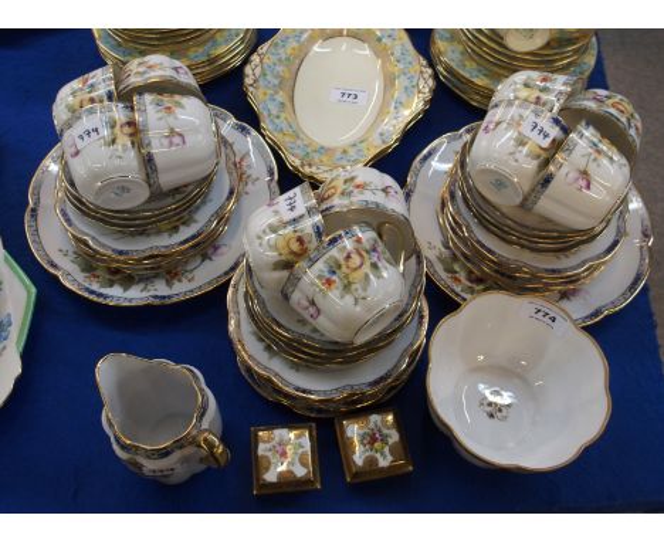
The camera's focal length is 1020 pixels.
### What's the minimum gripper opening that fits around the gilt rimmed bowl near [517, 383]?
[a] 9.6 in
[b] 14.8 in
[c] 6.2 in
c

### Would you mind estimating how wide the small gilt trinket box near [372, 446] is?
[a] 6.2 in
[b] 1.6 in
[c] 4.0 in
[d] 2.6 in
d

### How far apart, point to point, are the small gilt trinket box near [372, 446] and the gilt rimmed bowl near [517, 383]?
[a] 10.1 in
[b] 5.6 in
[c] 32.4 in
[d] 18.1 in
b

